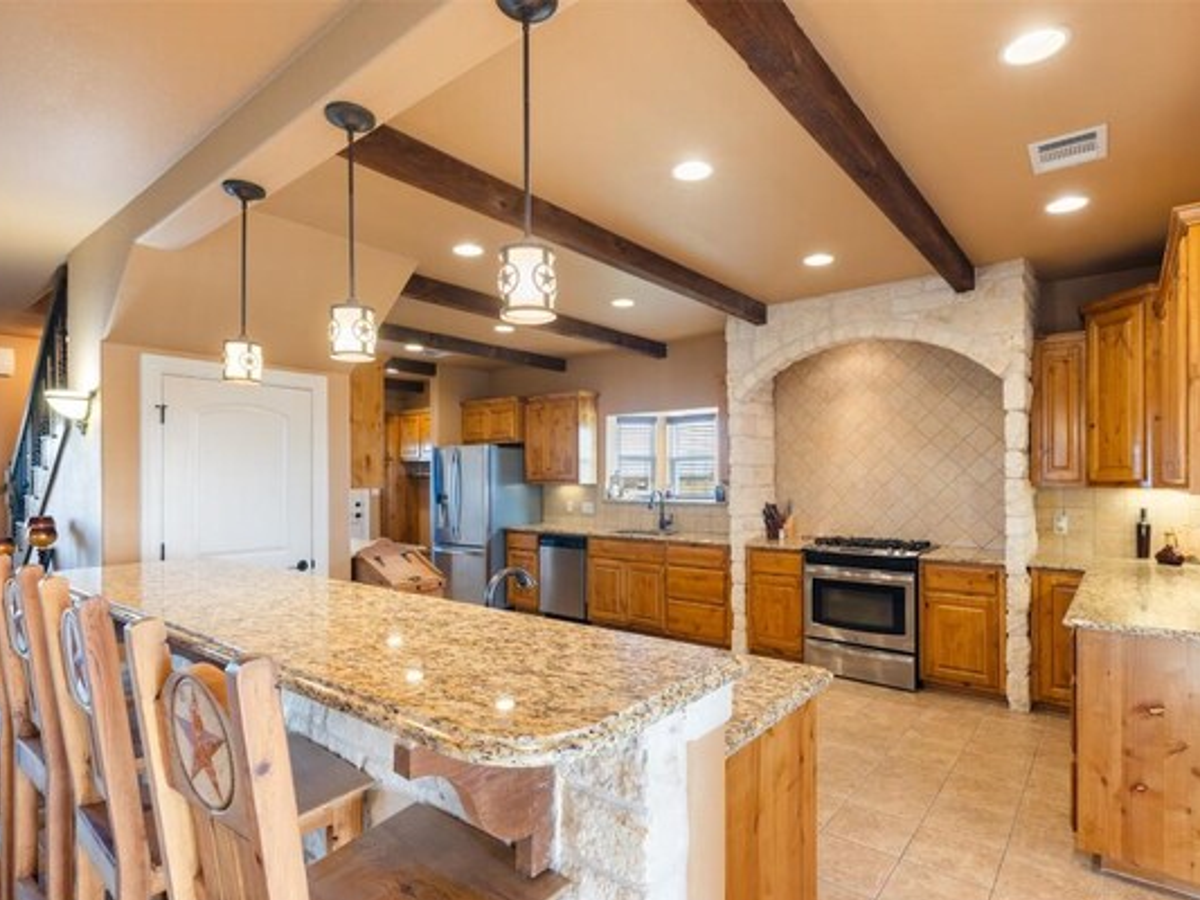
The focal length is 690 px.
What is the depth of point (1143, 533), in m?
4.145
